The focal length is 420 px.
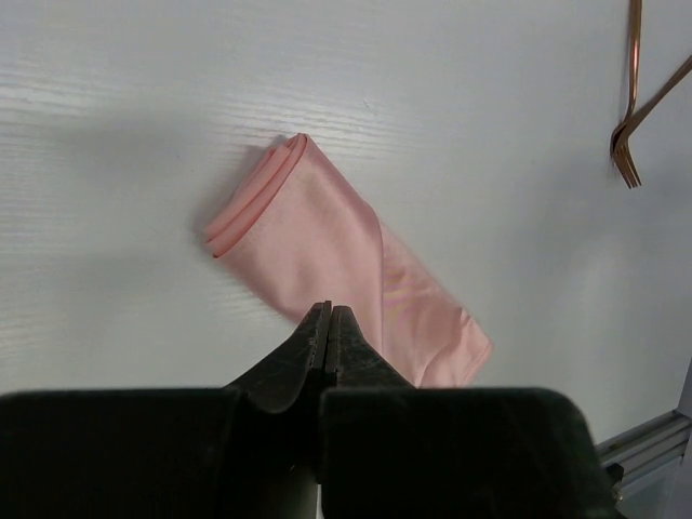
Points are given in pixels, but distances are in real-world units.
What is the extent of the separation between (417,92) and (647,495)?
75.3 centimetres

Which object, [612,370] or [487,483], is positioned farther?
[612,370]

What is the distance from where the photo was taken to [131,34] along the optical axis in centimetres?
20.1

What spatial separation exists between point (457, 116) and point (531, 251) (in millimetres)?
151

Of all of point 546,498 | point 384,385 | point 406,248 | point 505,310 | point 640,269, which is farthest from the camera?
point 640,269

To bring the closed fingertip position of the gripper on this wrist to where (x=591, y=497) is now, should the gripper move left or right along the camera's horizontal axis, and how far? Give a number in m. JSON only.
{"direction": "right", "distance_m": 0.023}

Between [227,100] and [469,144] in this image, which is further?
[469,144]

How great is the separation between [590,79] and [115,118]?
37.6 centimetres

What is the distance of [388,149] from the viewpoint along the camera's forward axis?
0.938 ft

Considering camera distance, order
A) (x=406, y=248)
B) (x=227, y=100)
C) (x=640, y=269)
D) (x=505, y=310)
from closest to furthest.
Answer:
(x=227, y=100)
(x=406, y=248)
(x=505, y=310)
(x=640, y=269)

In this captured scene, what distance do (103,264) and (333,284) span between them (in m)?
0.129

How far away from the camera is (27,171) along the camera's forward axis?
0.195 meters

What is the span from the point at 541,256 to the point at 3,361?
0.401m

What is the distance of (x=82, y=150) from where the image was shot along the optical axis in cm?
20.3

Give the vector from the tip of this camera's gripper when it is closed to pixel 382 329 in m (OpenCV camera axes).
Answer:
(0.029, 0.028, 0.146)

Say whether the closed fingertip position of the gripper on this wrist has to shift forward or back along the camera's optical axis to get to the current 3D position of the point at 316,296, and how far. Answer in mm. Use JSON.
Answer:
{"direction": "forward", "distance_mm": 116}

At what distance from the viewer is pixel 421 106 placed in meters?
0.290

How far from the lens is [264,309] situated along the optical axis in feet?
0.890

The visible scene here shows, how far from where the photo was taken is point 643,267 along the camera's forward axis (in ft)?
1.614

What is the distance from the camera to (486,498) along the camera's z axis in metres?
0.029

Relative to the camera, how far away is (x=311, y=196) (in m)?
0.241

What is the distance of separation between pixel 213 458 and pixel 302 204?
21.3 centimetres

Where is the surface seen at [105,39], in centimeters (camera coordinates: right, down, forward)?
(-11.5, -10.6, 19.7)

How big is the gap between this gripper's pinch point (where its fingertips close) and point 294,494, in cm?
8.4

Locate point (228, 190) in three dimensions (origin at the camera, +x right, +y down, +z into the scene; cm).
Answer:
(-6.9, -4.3, 24.2)

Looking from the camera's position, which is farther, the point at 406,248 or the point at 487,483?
the point at 406,248

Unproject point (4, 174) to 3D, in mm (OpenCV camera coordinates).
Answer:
(-158, -42, 191)
